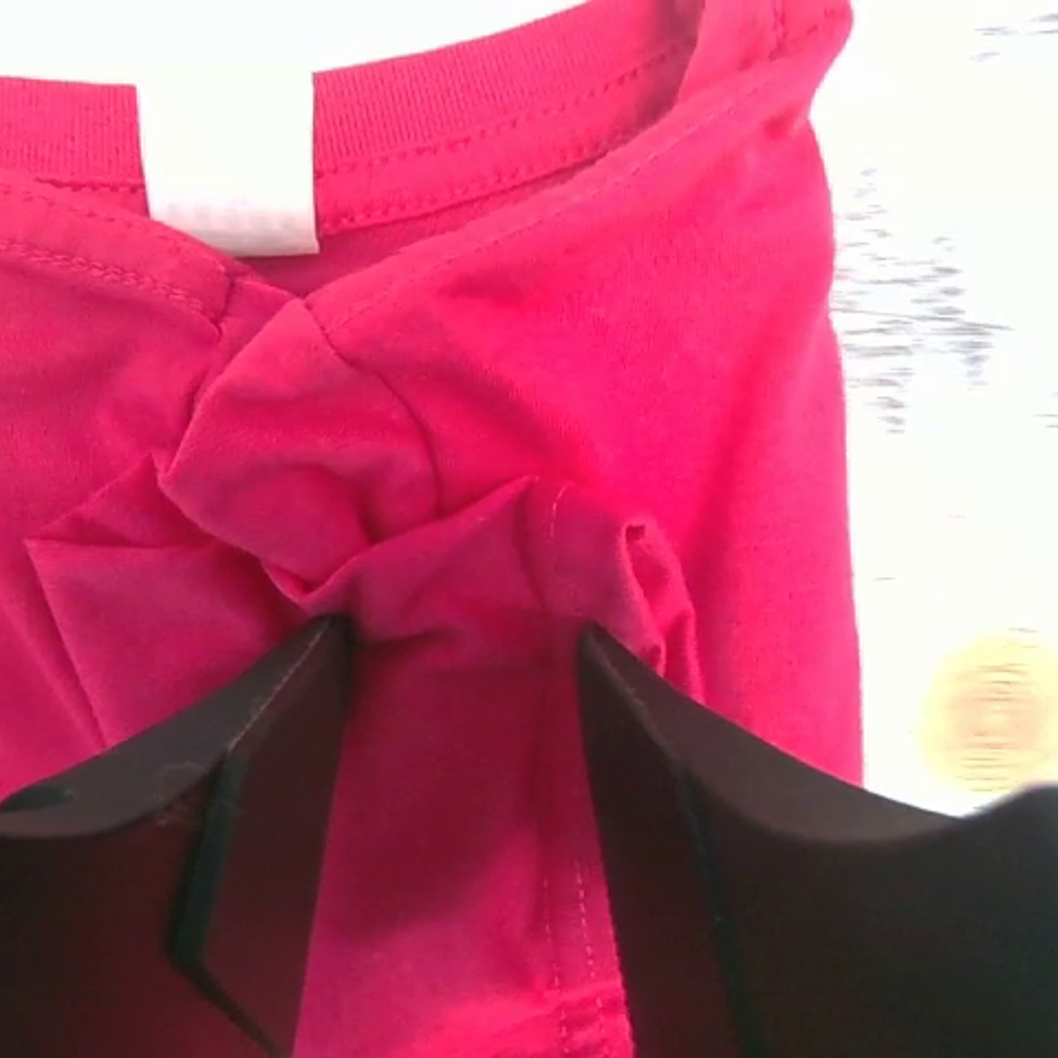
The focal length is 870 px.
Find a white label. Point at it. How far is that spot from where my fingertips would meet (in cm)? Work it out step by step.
Where the fingertips would meet: at (455, 641), depth ≈ 14.9 cm
White label: at (223, 131), depth ≈ 13.8 cm
Forward = object depth − fingertip depth = 13.8 − 14.9 = -1.1 cm
Right of the fingertips ≈ -3.7 cm
Down from the fingertips ≈ -8.3 cm
Total distance = √(forward² + right² + down²) = √((-1.1)² + (-3.7)² + (-8.3)²) = 9.2 cm
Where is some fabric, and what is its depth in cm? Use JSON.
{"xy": [91, 450], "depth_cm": 14.3}
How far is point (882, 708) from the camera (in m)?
0.168
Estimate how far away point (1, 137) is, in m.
0.138
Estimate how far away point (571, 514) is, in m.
0.139
